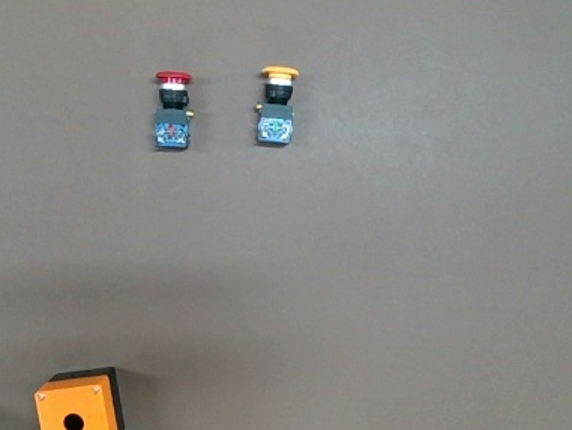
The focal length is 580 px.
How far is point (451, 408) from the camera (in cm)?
66.7
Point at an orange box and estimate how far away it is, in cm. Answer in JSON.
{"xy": [78, 403], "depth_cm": 60.8}
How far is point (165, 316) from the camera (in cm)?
65.8
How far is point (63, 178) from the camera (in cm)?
63.9
